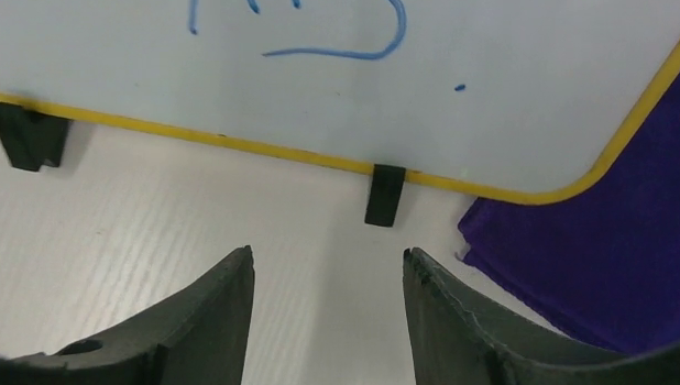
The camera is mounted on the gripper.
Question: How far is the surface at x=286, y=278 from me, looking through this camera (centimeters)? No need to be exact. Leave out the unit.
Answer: 22

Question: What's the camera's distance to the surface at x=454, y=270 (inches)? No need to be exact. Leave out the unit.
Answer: 9

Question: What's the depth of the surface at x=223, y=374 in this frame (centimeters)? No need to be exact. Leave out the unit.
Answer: 10

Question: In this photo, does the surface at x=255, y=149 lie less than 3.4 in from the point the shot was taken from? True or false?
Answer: false

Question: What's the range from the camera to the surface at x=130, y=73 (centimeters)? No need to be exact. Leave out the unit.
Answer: 18

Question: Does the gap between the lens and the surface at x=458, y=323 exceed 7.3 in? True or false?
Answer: false

